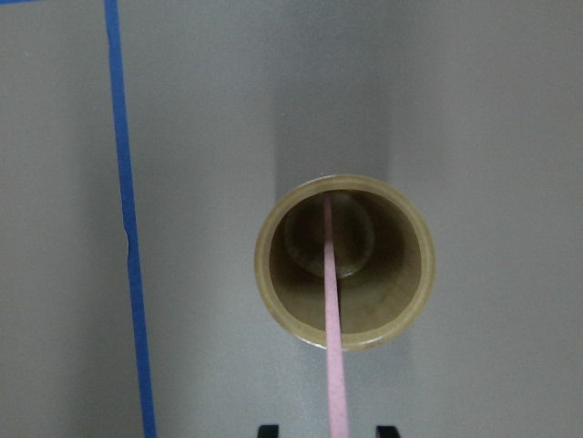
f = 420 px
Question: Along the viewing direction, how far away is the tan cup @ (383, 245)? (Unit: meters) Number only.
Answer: 0.271

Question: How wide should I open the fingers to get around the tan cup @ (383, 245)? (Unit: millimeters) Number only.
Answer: 83

